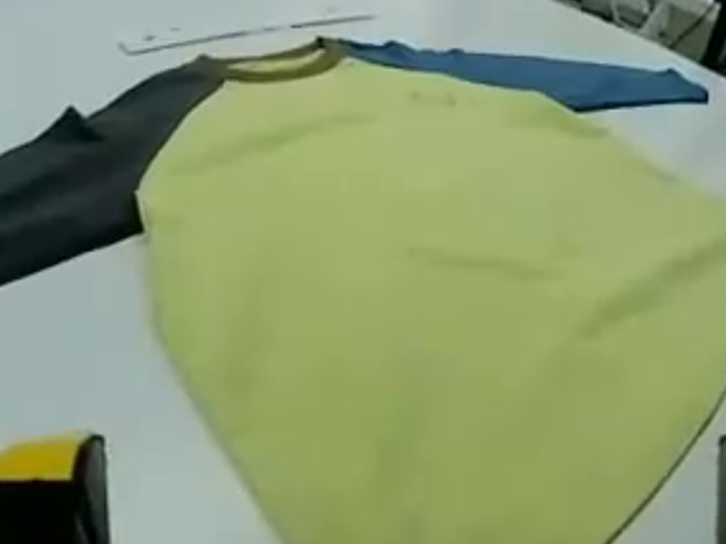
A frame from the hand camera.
Operator: Which of the two, the thin pale strip at <244, 29> or the spot at <699, 499>, is further from the camera? Reply in plain English.
Robot: Comparing the thin pale strip at <244, 29> with the spot at <699, 499>, the object at greater depth is the thin pale strip at <244, 29>.
Operator: Which of the two, the spot at <24, 52> or the spot at <521, 359>, is further from the camera? Reply in plain English.
Robot: Comparing the spot at <24, 52> with the spot at <521, 359>, the object at greater depth is the spot at <24, 52>.
Operator: Which of the two, the spot at <534, 263> or the spot at <46, 354>, is further from the camera? Reply in plain English.
Robot: Comparing the spot at <534, 263> with the spot at <46, 354>, the object at greater depth is the spot at <534, 263>.
Operator: Which of the two, the spot at <610, 255> or the spot at <473, 316>, is further from the camera? Reply in plain English.
Robot: Comparing the spot at <610, 255> with the spot at <473, 316>, the object at greater depth is the spot at <610, 255>.
Operator: Find the distance between the thin pale strip at <244, 29> and the spot at <699, 499>. Reply in plain English.
Robot: The thin pale strip at <244, 29> and the spot at <699, 499> are 0.545 m apart.
Operator: How far does the spot at <534, 263> sit from the spot at <24, 52>? Reply in plain English.
Robot: The estimated distance from the spot at <534, 263> to the spot at <24, 52> is 0.533 m.
